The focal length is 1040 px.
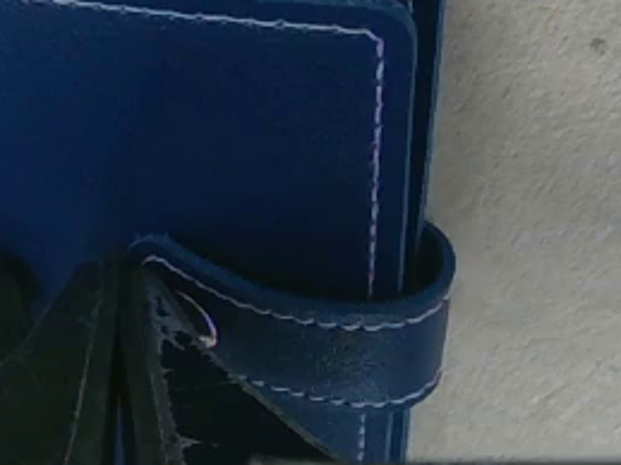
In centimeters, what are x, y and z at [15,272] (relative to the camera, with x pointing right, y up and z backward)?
(-4.6, -0.6, -15.8)

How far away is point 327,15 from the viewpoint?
0.113 metres

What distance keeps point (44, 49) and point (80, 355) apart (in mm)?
42

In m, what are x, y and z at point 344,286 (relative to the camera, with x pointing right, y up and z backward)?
(0.004, -0.007, -0.140)

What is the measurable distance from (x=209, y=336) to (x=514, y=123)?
4.8 cm

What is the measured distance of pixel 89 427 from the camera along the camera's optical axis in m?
0.086

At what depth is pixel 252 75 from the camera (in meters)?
0.121

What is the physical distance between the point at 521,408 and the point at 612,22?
68mm

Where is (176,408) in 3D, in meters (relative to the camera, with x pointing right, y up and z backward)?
(-0.012, -0.015, -0.091)

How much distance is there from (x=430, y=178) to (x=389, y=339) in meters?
0.022

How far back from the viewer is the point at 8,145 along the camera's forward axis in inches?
5.47

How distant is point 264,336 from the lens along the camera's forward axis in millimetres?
139

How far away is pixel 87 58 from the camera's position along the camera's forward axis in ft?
0.408

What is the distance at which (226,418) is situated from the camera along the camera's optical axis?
3.55 inches

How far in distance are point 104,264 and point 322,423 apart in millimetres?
37

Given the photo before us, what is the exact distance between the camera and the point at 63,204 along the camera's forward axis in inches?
5.70

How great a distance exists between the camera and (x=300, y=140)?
4.93 inches
